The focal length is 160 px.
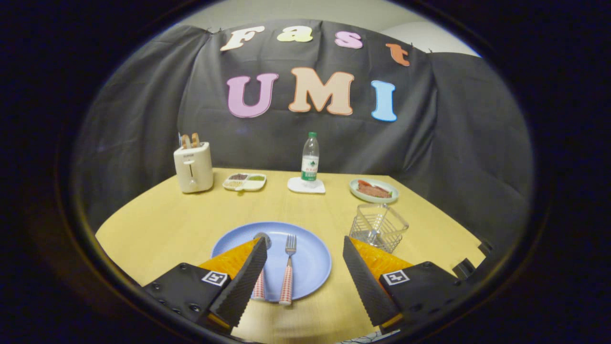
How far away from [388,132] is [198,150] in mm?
944

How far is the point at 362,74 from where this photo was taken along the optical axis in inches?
26.63

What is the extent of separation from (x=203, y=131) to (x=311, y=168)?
737 millimetres

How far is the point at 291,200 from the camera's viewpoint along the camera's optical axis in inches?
19.24

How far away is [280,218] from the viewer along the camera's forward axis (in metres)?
0.389

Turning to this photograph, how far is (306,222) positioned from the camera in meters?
0.384

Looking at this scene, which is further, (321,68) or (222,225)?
(321,68)

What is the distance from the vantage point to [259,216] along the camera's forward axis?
0.389m

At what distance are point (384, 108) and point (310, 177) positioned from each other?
0.670 metres

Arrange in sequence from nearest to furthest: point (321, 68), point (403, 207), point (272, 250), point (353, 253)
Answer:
point (353, 253)
point (272, 250)
point (403, 207)
point (321, 68)

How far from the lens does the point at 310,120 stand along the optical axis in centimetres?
77.6

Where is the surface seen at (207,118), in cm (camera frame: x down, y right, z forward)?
(-40.9, -60.7, 72.8)

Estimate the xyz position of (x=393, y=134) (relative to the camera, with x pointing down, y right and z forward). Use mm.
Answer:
(-297, 503, 807)

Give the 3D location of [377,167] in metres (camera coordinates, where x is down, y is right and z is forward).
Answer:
(-0.071, 0.410, 0.874)

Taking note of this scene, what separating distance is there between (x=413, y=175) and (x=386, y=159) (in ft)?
0.925

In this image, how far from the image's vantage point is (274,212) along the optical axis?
0.414m

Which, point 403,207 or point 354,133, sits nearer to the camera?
point 403,207

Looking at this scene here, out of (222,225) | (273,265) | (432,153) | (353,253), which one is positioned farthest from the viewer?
(432,153)

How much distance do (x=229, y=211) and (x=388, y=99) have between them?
101.4 centimetres

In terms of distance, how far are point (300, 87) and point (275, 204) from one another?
692 millimetres

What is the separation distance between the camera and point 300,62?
643 mm

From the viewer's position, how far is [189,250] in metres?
0.218

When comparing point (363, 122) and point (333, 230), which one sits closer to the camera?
point (333, 230)
